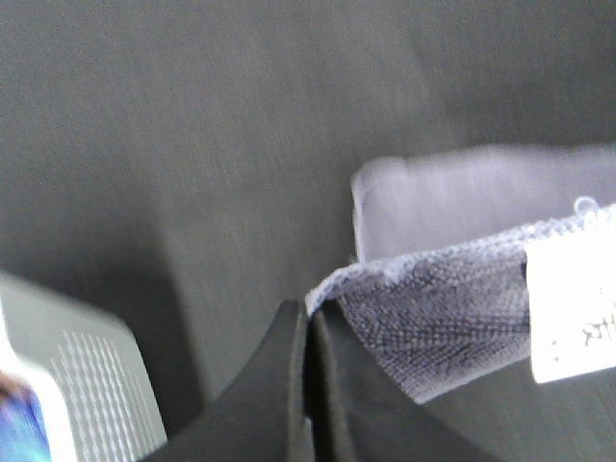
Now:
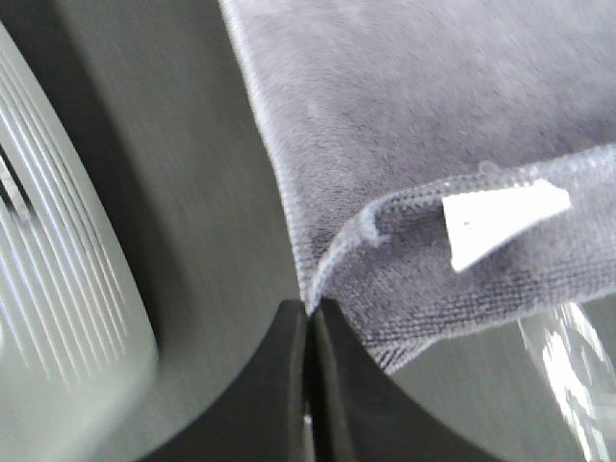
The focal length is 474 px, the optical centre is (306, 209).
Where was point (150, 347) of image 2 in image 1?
out of view
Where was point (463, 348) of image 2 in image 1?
out of view
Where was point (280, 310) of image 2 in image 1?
on the gripper
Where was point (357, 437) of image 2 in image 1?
on the gripper
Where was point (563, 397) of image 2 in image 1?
out of view
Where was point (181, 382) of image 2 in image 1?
out of view
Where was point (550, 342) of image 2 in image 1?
out of view
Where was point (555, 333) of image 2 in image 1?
out of view
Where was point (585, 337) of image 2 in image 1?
out of view
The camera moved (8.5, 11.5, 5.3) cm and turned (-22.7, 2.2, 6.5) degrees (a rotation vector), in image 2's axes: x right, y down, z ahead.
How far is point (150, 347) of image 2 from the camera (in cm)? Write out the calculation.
In image 1: out of view, so can't triangulate
Depth by eye ≈ 34.4 cm
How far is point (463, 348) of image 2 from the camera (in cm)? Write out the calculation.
In image 1: out of view, so can't triangulate
Depth by eye ≈ 34.0 cm
